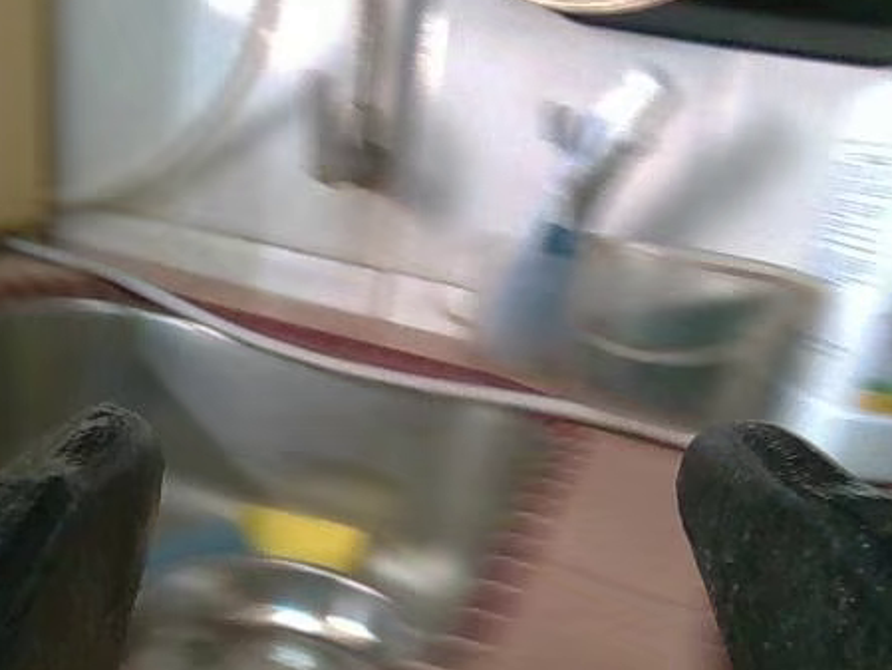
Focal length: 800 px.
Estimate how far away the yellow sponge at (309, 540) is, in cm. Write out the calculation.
Real size ≈ 8.3 cm
Edge pixels: (240, 525), (364, 552)
Size in the image = √((364 − 240)² + (552 − 525)²) = 127 px
Distance = focal length × real size / size in the image = 800 × 8.3 / 127 = 52.3 cm
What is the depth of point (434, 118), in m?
0.520
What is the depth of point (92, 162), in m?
0.640
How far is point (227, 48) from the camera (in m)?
0.567
